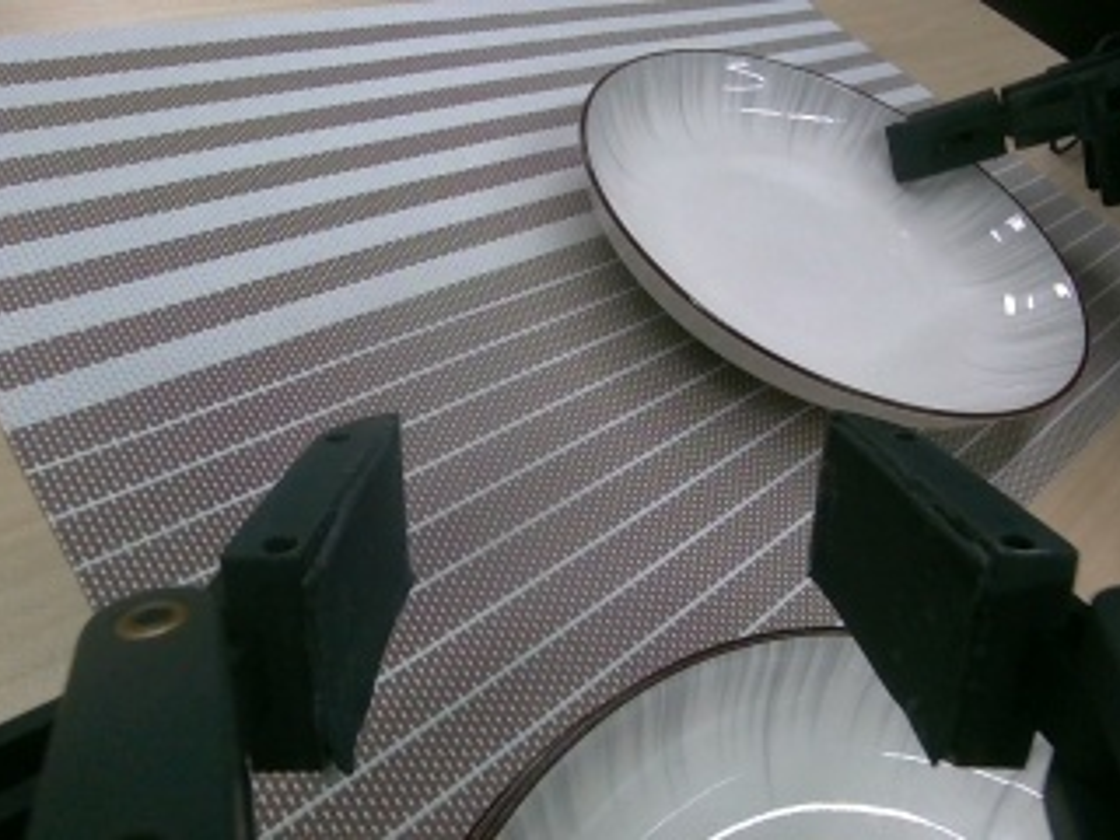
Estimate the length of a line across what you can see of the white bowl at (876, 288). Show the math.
Physical span ≈ 17.5 cm
Edges: (596, 91), (1054, 396)
Apparent span = √((1054 − 596)² + (396 − 91)²) = 550 px
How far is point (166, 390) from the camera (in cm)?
18.0
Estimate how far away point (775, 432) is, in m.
0.226
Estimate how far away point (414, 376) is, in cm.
20.2
